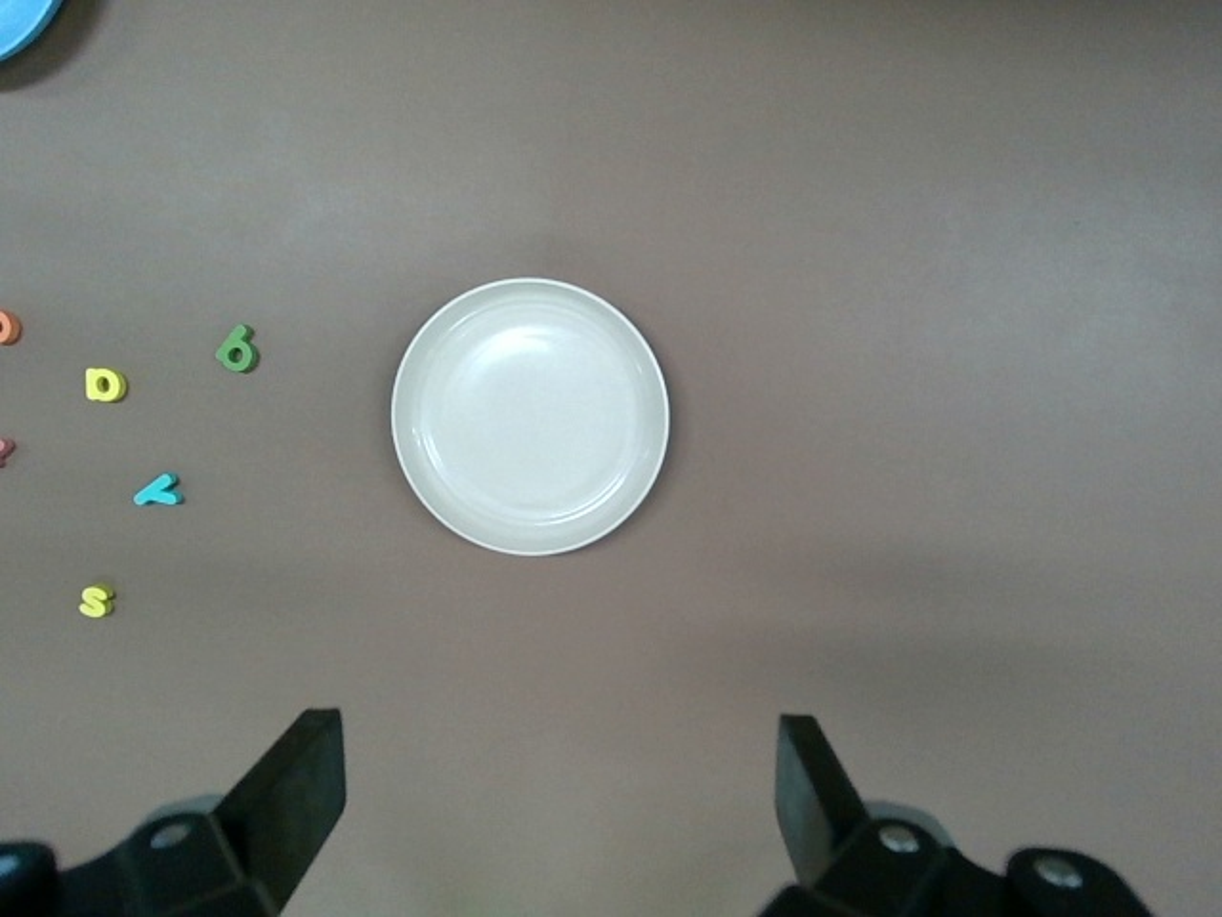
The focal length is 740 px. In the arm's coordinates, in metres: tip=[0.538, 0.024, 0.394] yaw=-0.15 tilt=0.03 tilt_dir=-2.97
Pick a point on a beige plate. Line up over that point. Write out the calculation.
Beige plate: pixel (531, 417)
Where the gripper would land: (609, 476)
Offset right in the image ≈ -0.057 m
Offset up in the image ≈ 0.045 m
Image right, in the arm's axes = (cos(yaw), sin(yaw)) = (cos(-0.15), sin(-0.15)) = (0.989, -0.149)
Image up, in the arm's axes = (-sin(yaw), cos(yaw)) = (0.149, 0.989)
Move = offset right × image right + offset up × image up = -0.057 × (0.989, -0.149) + 0.045 × (0.149, 0.989) = (-0.050, 0.053) m
Target = tip + move = (0.538, 0.024) + (-0.050, 0.053) = (0.488, 0.077) m
Length of the move = √((-0.050)² + 0.053²) = 0.073 m
Lined up before the move (within 0.02 m)? 0.073 ≥ 0.02, so no
